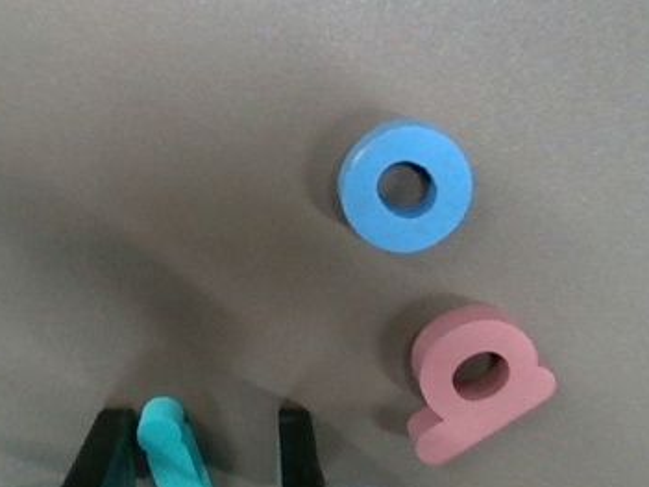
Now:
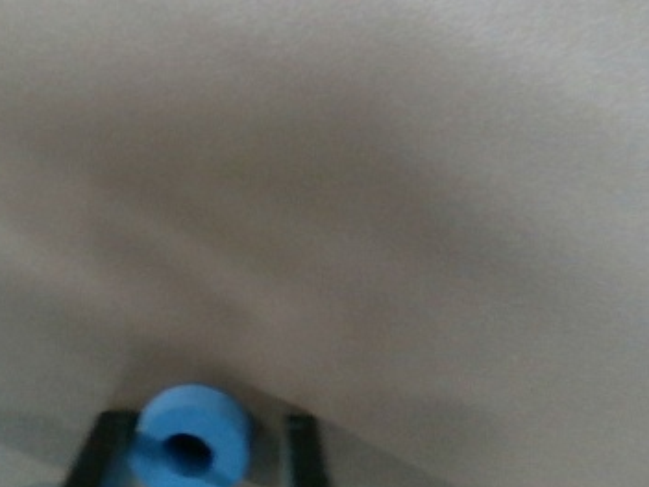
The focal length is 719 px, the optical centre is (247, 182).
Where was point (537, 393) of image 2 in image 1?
out of view
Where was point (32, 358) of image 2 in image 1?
[257, 71]
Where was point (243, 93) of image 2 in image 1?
out of view
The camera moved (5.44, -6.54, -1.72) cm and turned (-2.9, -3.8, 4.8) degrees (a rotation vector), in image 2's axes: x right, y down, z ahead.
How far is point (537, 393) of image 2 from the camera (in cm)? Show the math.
Same point in image 1: out of view, so can't triangulate
Depth by eye ≈ 14.9 cm
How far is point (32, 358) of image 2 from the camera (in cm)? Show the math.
Same point in image 1: (257, 71)
Lens distortion: small
Corrected for the turn = (257, 71) rotated by (2.9, 3.8, -4.8) degrees = (294, 31)
Disparity in y = 31 − 358 = -327 px
Pixels from centre = 31 − 182 = -151 px
Depth = (focal length × move down − pixels from centre × move ahead) / disparity = (719 × (-6.54) − (-151) × (-1.72)) / (-327) = (-4702.26 − 259.72) / (-327) = -4961.98 / (-327) = 15.2 cm
